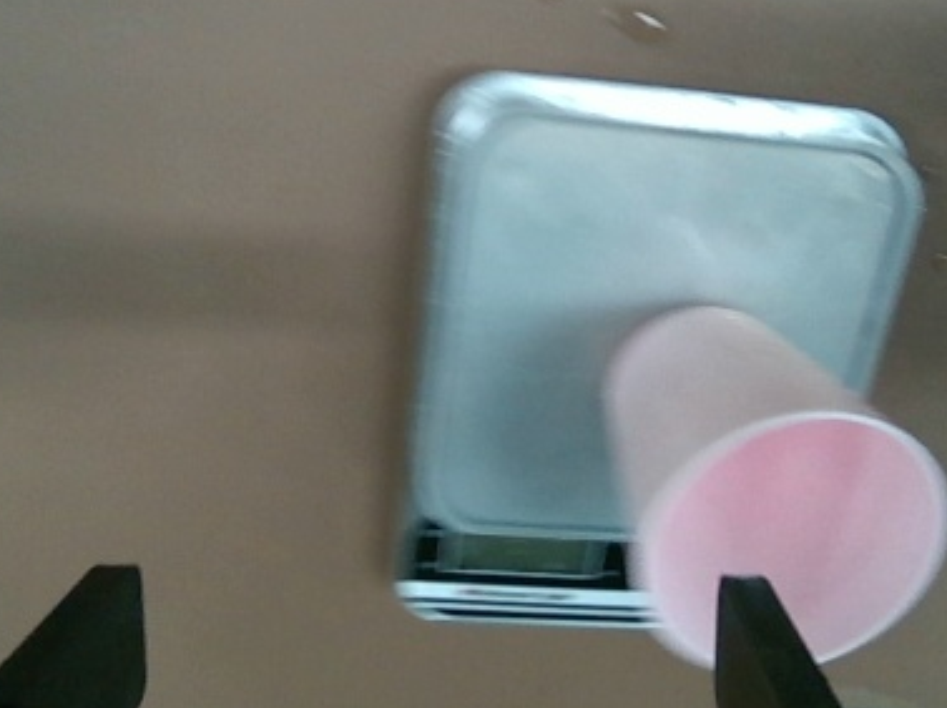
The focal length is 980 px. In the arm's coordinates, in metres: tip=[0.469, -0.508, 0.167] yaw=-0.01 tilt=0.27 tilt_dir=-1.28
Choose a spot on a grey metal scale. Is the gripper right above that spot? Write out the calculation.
Grey metal scale: pixel (511, 300)
Going straight down, the gripper lands at: (419, 269)
Offset right in the image ≈ 0.028 m
Offset up in the image ≈ 0.003 m
Image right, in the arm's axes = (cos(yaw), sin(yaw)) = (cos(-0.01), sin(-0.01)) = (1.000, -0.010)
Image up, in the arm's axes = (-sin(yaw), cos(yaw)) = (0.010, 1.000)
Move = offset right × image right + offset up × image up = 0.028 × (1.000, -0.010) + 0.003 × (0.010, 1.000) = (0.028, 0.003) m
Target = tip + move = (0.469, -0.508) + (0.028, 0.003) = (0.497, -0.505) m
Distance to move = √(0.028² + 0.003²) = 0.028 m
Lined up (within 0.02 m)? 0.028 ≥ 0.02, so no
